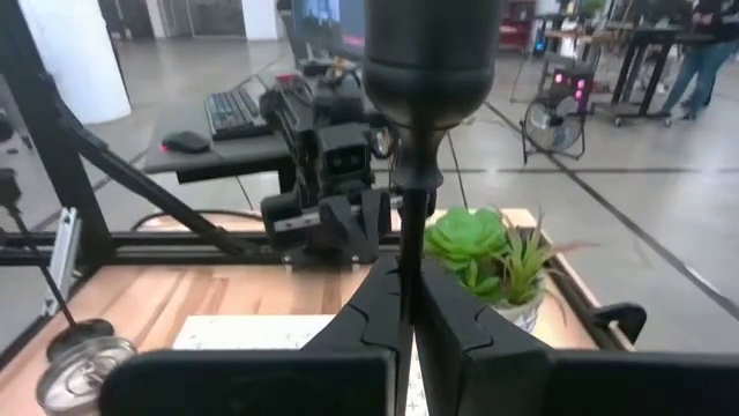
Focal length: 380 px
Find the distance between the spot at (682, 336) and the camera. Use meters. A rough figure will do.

1.65 meters, roughly.

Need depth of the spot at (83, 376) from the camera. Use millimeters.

I'd say 332 millimeters.

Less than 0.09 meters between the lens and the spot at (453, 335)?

Yep

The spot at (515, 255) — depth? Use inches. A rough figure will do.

The depth is 15 inches.

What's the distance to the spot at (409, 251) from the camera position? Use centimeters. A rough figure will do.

It's about 10 centimeters away.

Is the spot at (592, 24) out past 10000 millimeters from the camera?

Nope

